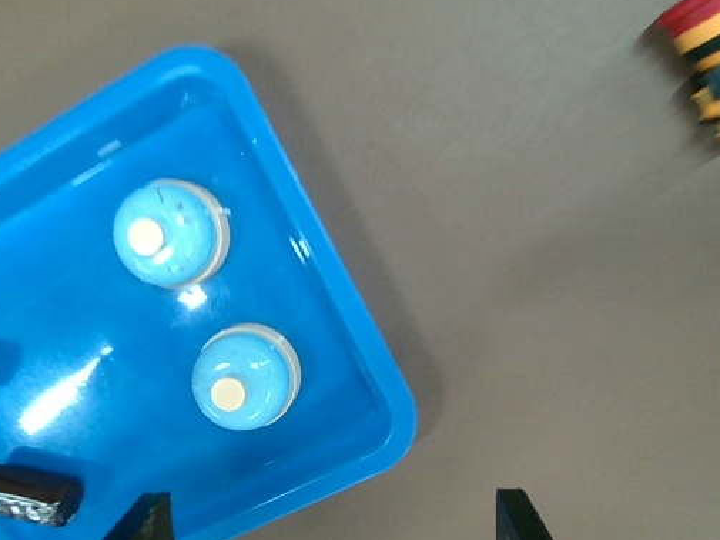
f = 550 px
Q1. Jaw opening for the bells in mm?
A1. approximately 62 mm

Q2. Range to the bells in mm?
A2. approximately 313 mm

